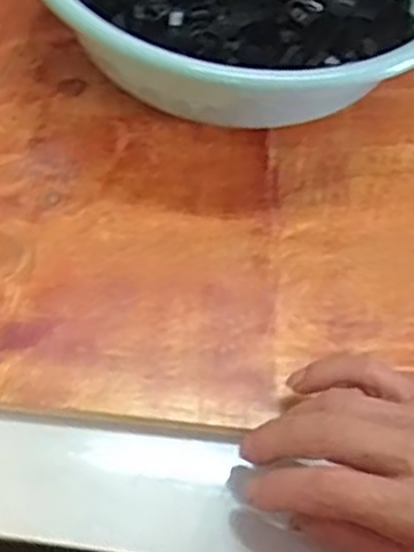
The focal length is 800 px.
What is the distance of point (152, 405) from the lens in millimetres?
435

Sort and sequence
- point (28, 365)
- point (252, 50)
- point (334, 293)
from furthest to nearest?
point (252, 50)
point (334, 293)
point (28, 365)

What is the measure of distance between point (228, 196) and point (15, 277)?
0.143 metres

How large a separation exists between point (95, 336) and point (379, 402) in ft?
0.499

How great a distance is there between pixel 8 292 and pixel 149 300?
8.0cm

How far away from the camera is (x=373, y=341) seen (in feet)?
1.539

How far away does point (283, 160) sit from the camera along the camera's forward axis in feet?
1.727

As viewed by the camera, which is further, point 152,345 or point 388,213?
point 388,213

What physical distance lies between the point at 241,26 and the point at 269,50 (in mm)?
46

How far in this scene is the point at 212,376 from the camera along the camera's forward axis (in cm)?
44.8

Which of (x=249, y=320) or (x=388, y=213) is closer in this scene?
(x=249, y=320)

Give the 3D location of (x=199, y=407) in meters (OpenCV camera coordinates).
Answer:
(-0.005, 0.068, 0.438)

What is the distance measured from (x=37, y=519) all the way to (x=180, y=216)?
18.9cm

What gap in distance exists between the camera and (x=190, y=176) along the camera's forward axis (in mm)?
511

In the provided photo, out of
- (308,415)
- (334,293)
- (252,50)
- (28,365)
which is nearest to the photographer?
(308,415)

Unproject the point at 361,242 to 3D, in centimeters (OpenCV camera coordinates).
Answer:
(9.3, -2.1, 50.0)

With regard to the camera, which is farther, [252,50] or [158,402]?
[252,50]

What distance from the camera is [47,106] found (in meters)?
0.523

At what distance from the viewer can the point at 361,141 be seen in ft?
1.770

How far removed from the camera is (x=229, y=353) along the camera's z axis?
0.455 m

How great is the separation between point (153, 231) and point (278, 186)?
0.289ft

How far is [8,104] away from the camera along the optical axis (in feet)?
1.703

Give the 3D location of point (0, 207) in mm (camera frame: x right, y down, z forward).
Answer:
(-126, -41, 481)
